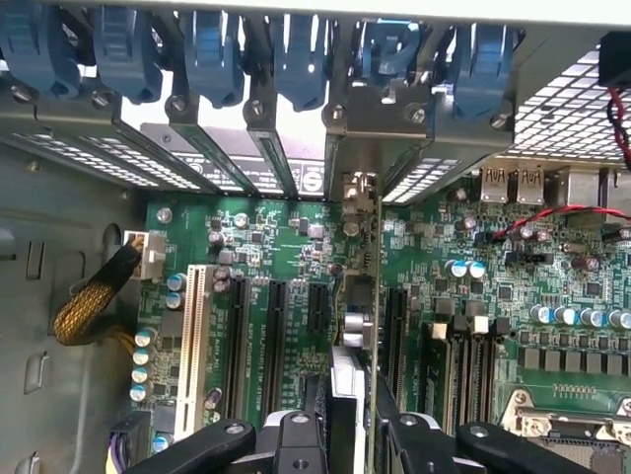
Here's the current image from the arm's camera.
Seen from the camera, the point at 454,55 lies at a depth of 8.8 cm.
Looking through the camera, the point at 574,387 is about 20.0 cm away.
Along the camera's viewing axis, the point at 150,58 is 9.0 cm out.
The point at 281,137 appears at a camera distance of 10.8 cm.
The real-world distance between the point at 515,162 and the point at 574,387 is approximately 12.2 cm.
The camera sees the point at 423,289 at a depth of 20.5 cm.
